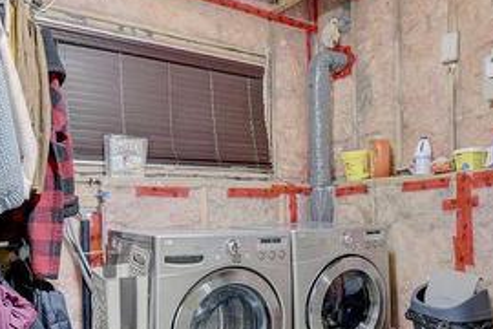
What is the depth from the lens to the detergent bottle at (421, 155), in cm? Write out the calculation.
Opposite edges: (424, 135), (421, 175)
Physical size parallel to the image plane ≈ 23.4 cm
Size in pixels = √((424 − 421)² + (175 − 135)²) = 40 px
Focal length ≈ 450 px
Depth = focal length × physical size / size in pixels = 450 × 23.4 / 40 = 263.2 cm
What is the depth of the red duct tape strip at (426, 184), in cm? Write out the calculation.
Opposite edges: (401, 186), (450, 182)
Physical size parallel to the image plane ≈ 27.5 cm
Size in pixels = √((450 − 401)² + (186 − 182)²) = 49 px
Depth = focal length × physical size / size in pixels = 450 × 27.5 / 49 = 252.6 cm
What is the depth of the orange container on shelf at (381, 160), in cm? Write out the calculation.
Opposite edges: (380, 137), (382, 177)
Physical size parallel to the image plane ≈ 25.8 cm
Size in pixels = √((382 − 380)² + (177 − 137)²) = 40 px
Depth = focal length × physical size / size in pixels = 450 × 25.8 / 40 = 290.2 cm
